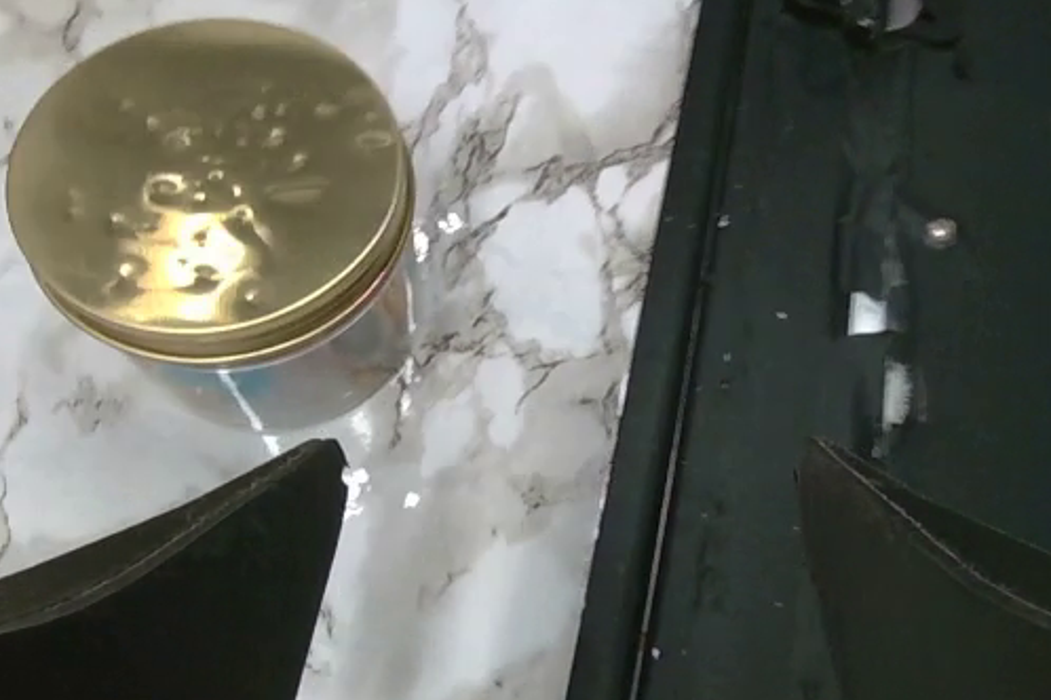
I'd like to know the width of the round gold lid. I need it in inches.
I'd estimate 3.1 inches.
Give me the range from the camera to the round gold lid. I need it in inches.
About 6.9 inches.
